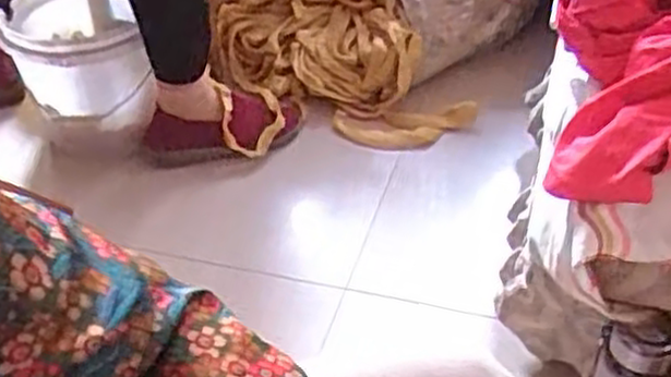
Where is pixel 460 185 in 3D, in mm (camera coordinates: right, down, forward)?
(209, -5, 1337)

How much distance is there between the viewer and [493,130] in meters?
1.327

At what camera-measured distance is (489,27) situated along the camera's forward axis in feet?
4.826

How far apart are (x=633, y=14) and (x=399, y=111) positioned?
722 mm

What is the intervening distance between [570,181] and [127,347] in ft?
1.465

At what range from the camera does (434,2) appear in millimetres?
1485

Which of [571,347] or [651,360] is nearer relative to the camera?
[651,360]

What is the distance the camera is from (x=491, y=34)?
1473mm

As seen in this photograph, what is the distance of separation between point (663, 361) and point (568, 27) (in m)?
0.328

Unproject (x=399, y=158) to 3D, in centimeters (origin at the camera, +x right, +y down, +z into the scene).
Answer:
(10.9, -5.0, 135.4)

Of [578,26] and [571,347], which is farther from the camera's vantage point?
[571,347]

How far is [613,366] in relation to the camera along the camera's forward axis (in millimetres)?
778

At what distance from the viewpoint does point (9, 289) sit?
0.278 meters

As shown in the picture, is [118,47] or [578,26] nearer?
[578,26]

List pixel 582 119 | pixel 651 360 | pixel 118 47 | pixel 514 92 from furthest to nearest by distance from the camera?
pixel 514 92
pixel 118 47
pixel 651 360
pixel 582 119

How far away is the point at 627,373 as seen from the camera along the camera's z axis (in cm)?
77.0

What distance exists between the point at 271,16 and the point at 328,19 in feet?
0.358

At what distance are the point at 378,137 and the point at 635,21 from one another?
0.733 meters

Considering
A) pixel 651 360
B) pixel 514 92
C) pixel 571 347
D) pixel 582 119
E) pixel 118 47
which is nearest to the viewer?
pixel 582 119

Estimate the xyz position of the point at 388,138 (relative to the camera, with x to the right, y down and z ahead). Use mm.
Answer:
(92, -84, 1379)

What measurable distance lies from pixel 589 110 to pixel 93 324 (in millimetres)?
486

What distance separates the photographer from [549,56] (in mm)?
1416

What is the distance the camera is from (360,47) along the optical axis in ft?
4.709
